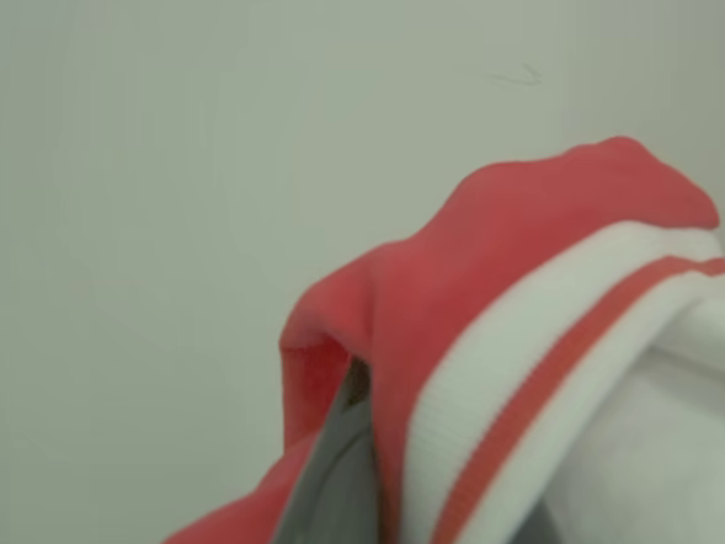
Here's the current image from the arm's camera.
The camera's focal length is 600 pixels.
Could you estimate how far pixel column 329, row 72 is from the camera, in cm? 45.3 cm.
Quick one: depth of pixel column 28, row 150, in cm? 37.7 cm.
How far from the camera would you say pixel column 67, row 371 is, in cm? 40.1 cm.
What is the depth value of pixel column 101, row 203, in cm? 40.0 cm.
What is the depth value of pixel column 267, row 111, in cm? 44.1 cm.
